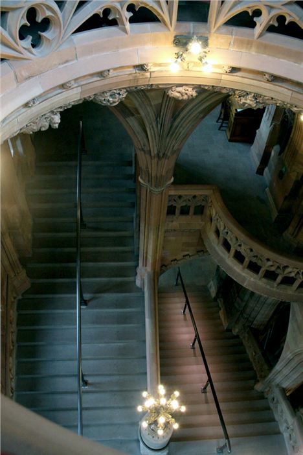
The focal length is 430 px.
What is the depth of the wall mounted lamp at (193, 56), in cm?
319.9
